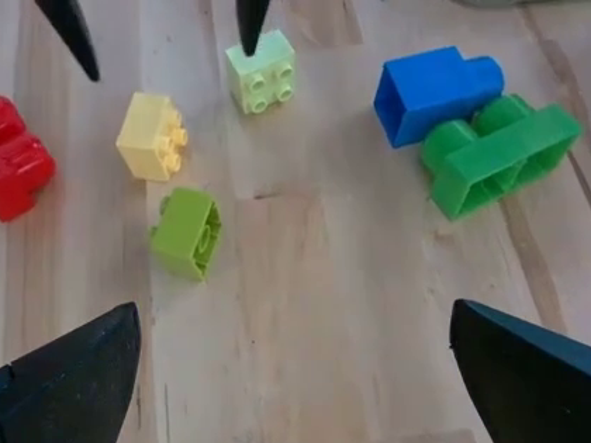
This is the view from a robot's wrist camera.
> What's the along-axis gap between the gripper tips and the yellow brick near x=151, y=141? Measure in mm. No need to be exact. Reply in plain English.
The along-axis distance from the fingertips to the yellow brick near x=151, y=141 works out to 126 mm.
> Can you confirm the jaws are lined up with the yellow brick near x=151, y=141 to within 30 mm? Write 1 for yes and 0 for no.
0
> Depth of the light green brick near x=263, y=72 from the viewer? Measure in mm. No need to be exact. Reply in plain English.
The light green brick near x=263, y=72 is at a depth of 233 mm.
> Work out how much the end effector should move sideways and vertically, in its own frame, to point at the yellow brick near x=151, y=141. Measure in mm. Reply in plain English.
In the end effector's frame, pointing the fingers straight at the yellow brick near x=151, y=141 calls for a shift of 65 mm to the left and 28 mm up.
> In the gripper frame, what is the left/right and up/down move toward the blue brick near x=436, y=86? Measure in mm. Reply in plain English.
In the end effector's frame, pointing the fingers straight at the blue brick near x=436, y=86 calls for a shift of 73 mm to the right and 52 mm up.
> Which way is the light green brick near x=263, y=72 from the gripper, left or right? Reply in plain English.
Measured against the claw, the light green brick near x=263, y=72 lies left.
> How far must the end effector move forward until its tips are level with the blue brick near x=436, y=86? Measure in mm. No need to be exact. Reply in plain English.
Counting only the direction the gripper points, the blue brick near x=436, y=86 is ahead of the jaw tips by 139 mm.
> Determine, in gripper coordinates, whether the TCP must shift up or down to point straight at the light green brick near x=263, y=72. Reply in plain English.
For pointing at the light green brick near x=263, y=72, the required vertical shift in the tool frame is up.
